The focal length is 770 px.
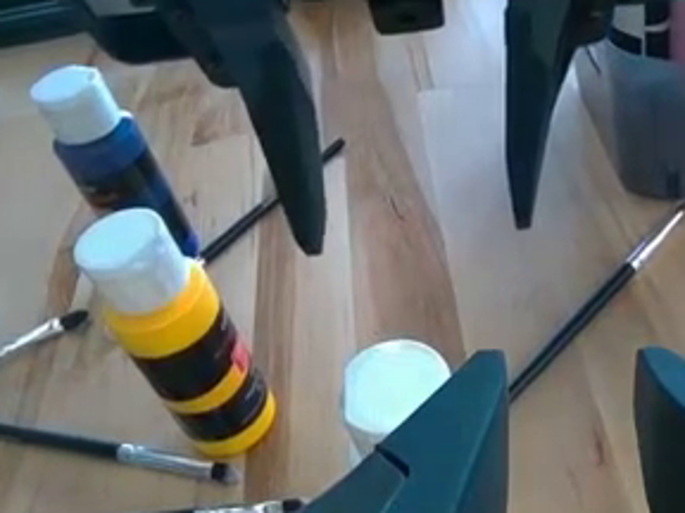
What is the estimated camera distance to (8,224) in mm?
452

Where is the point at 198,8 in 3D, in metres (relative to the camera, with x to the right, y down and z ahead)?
(-0.034, -0.061, 0.198)

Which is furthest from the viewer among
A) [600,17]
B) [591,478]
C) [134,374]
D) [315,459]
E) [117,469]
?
[134,374]

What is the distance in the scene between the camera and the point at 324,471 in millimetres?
287

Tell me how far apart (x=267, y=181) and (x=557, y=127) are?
157 mm

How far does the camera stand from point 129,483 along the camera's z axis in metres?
0.308

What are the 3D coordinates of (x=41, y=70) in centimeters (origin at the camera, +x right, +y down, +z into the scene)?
(-20.1, -12.9, 58.4)

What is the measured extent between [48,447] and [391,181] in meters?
0.191

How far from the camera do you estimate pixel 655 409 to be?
0.089 metres

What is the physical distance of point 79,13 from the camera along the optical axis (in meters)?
0.227

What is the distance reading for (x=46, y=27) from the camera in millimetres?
614

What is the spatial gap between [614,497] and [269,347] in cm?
15.6

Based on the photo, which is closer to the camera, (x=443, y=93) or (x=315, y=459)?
(x=315, y=459)

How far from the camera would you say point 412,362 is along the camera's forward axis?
0.186 m

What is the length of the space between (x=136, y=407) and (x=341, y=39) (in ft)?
0.955

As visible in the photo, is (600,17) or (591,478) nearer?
(600,17)

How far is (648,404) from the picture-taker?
0.091m

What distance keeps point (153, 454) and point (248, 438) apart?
0.038 meters

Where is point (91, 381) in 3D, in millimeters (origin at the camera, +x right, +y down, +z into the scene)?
(-101, 52, 352)

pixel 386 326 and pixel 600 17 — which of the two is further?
pixel 386 326

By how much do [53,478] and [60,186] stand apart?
0.650 feet

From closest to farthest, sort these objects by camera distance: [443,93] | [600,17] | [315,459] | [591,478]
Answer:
[600,17], [591,478], [315,459], [443,93]

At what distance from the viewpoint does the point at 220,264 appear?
387 millimetres
